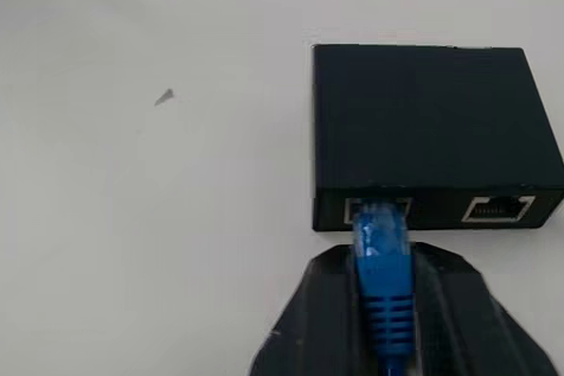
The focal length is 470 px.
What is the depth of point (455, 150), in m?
0.10
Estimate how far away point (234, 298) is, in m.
0.10
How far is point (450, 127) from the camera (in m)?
0.11
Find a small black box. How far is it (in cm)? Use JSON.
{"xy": [429, 123], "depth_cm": 10.7}
